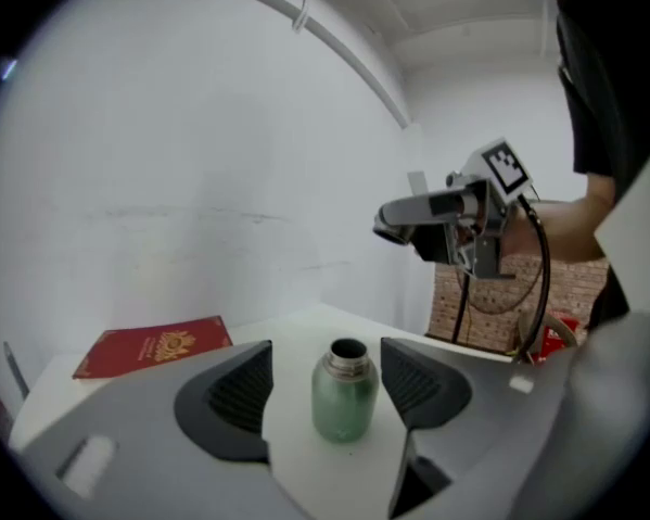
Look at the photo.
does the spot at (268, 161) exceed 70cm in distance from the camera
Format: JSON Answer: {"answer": false}
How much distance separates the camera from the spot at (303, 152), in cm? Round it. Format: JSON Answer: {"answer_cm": 49}
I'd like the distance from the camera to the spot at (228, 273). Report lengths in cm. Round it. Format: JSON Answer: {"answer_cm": 37}
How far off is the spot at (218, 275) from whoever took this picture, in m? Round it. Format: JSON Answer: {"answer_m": 0.35}
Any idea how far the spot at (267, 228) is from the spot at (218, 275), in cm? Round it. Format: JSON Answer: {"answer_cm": 18}
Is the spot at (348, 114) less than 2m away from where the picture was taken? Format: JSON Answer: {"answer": true}
